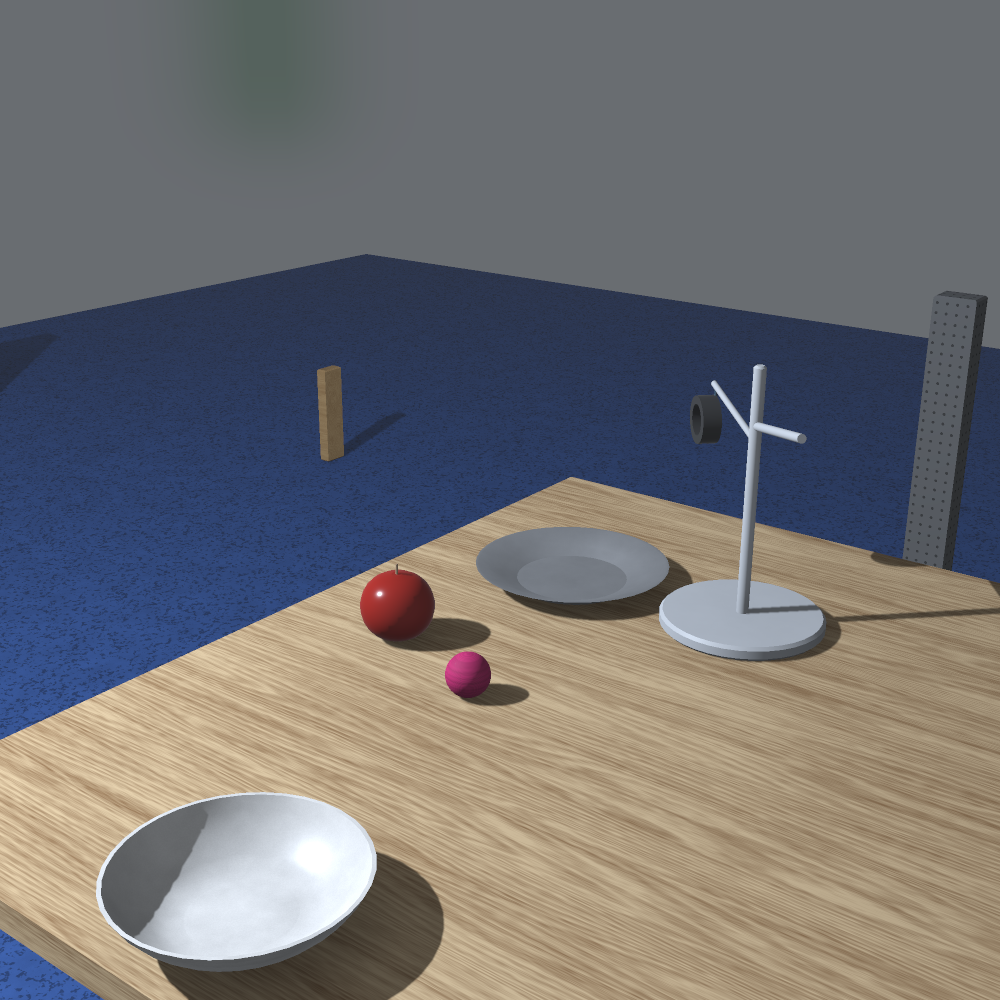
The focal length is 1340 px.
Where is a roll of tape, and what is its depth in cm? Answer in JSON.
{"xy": [705, 419], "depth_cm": 132.7}
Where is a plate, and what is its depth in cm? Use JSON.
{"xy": [572, 565], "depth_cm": 141.9}
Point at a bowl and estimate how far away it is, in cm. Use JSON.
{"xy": [236, 880], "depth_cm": 90.9}
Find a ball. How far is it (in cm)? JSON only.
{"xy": [468, 674], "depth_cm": 113.4}
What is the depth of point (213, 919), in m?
0.870
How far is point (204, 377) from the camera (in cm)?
496.2
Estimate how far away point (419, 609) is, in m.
1.230
